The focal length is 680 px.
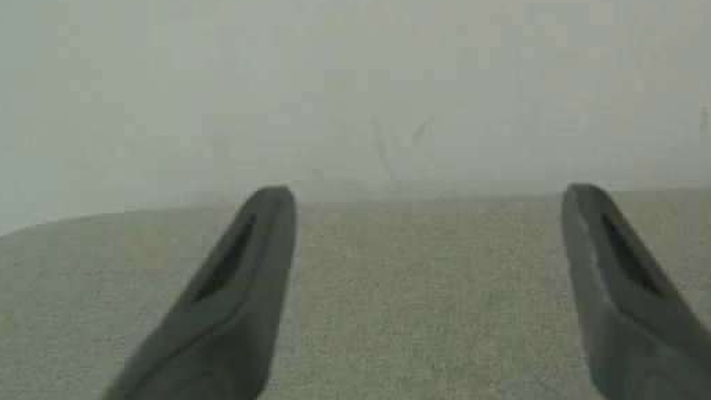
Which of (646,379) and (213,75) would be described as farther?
(213,75)

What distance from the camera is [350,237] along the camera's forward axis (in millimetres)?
414

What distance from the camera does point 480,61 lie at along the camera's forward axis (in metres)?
0.509

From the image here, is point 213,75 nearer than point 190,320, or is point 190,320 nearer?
point 190,320

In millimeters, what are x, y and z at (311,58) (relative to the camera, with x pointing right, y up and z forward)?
(-35, 110, 534)

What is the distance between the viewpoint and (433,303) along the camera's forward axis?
0.339 m

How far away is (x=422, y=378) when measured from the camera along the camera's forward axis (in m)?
0.295

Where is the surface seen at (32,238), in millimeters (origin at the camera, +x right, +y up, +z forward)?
(-220, -25, 502)

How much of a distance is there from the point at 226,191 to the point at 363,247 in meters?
0.259

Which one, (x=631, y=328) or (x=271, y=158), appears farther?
(x=271, y=158)

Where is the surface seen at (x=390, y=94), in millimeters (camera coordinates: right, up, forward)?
(27, 84, 541)

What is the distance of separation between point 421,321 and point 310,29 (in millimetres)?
275

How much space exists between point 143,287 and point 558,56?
0.323 metres

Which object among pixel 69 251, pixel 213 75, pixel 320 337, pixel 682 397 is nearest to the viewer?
pixel 682 397

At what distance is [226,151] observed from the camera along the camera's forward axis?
1.969ft

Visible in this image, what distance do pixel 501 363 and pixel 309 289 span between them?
0.120 meters

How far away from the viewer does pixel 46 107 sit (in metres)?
0.602

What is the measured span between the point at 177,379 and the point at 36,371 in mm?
313

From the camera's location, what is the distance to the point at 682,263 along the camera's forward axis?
0.326 m

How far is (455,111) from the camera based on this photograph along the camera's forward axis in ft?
1.769

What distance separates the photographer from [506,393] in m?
0.276

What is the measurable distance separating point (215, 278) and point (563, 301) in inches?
10.23

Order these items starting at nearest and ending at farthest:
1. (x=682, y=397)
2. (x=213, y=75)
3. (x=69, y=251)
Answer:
1. (x=682, y=397)
2. (x=69, y=251)
3. (x=213, y=75)
